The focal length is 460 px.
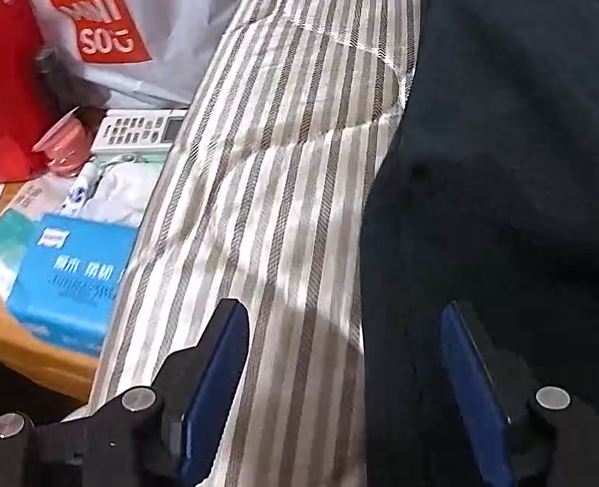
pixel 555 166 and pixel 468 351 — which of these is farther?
pixel 555 166

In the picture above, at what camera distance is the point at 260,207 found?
18.1 cm

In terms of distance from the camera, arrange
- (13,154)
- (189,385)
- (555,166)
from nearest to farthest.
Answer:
(189,385) → (555,166) → (13,154)

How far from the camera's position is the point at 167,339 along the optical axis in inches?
6.05

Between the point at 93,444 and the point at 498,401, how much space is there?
72 mm

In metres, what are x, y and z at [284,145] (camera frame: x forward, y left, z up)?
(0.197, 0.007, 0.042)

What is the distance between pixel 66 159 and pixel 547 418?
437mm

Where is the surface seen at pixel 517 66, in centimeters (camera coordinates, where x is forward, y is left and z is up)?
(18.0, -9.7, 7.8)

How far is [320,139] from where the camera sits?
19.8 centimetres

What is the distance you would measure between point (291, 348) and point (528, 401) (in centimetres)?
8.8

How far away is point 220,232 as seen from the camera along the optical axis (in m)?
0.176

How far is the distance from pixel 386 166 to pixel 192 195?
7.9 centimetres

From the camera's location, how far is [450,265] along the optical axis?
0.152 m

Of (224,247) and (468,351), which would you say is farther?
(224,247)

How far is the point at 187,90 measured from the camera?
15.67 inches

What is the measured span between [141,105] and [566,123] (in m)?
0.375

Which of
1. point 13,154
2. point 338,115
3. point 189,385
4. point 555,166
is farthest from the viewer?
point 13,154

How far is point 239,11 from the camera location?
0.254m

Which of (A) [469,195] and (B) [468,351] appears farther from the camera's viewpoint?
(A) [469,195]

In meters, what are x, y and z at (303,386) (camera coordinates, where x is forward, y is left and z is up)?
(0.145, -0.001, -0.046)

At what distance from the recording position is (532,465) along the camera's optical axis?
6.6 centimetres

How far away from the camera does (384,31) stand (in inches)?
9.33

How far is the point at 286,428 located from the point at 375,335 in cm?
4.1
